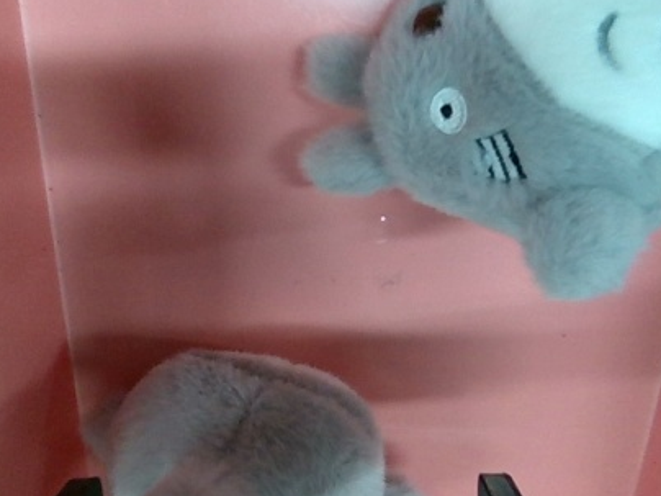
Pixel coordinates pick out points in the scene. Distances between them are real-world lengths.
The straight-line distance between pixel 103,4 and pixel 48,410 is 0.13 m.
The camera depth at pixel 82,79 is 0.19 m.
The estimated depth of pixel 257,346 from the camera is 0.23 m.
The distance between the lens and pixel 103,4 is 0.19 m.
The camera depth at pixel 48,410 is 0.21 m.
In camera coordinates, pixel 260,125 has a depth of 0.20 m.
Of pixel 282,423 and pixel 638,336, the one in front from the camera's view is pixel 282,423.
